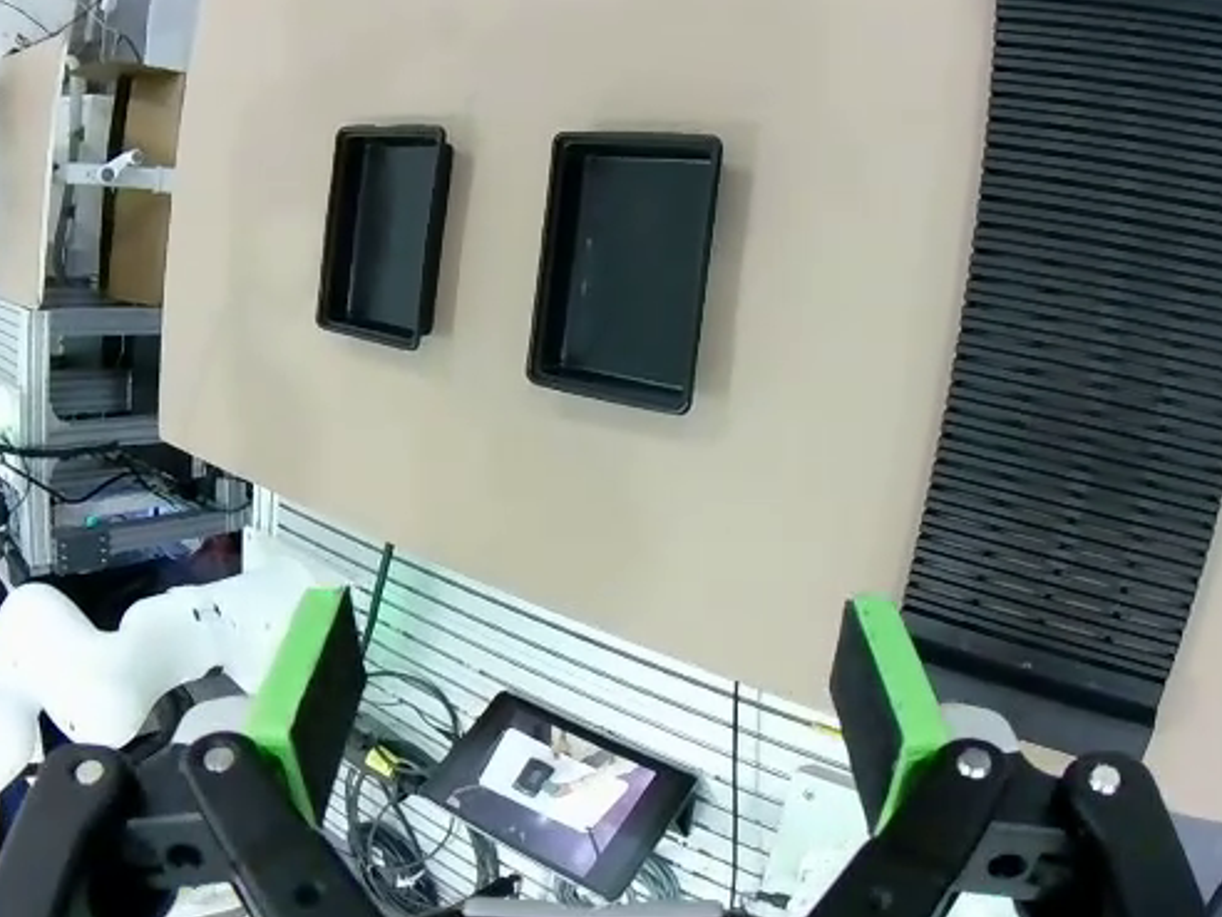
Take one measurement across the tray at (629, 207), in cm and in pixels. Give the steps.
Physical size ≈ 18.8 cm
Opposite edges: (607, 400), (639, 136)
Size in pixels = √((639 − 607)² + (400 − 136)²) = 266 px
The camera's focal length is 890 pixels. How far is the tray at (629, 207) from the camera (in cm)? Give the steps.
Depth = focal length × physical size / size in pixels = 890 × 18.8 / 266 = 62.9 cm
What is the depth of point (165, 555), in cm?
246.4
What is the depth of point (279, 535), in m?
1.14
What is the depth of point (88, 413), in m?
2.30
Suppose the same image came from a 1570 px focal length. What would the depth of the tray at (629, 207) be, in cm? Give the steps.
Depth = focal length × physical size / size in pixels = 1570 × 18.8 / 266 = 111.0 cm
